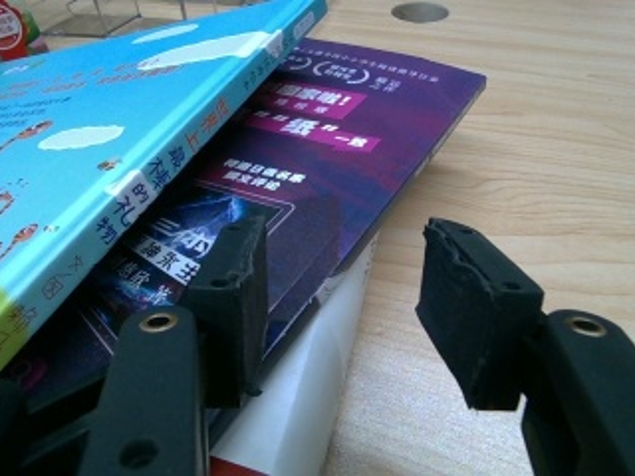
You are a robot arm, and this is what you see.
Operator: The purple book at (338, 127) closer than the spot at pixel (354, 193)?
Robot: no
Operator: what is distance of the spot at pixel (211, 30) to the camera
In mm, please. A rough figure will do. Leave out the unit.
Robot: 193
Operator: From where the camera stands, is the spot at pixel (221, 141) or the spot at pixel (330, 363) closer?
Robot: spot at pixel (330, 363)
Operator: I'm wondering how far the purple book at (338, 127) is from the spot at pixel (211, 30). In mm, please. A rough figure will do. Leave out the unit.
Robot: 76
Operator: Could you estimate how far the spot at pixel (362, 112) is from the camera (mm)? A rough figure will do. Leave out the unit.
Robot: 183
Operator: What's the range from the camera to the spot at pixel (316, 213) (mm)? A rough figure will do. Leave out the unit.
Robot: 141
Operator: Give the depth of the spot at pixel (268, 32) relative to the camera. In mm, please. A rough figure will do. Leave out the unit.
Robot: 166
